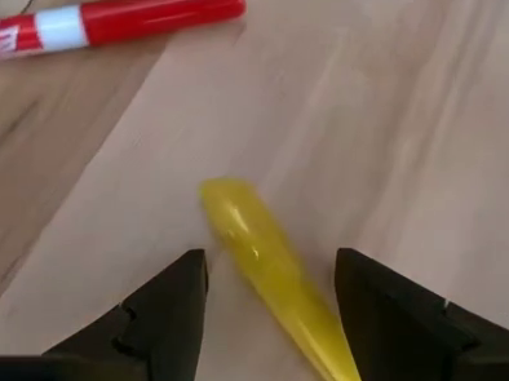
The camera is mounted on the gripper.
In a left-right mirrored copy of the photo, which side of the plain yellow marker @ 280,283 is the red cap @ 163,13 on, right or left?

Right.

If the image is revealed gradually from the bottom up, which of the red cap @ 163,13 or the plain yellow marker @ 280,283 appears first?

The plain yellow marker.

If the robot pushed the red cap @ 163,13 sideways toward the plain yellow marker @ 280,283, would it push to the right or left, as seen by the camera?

Right.

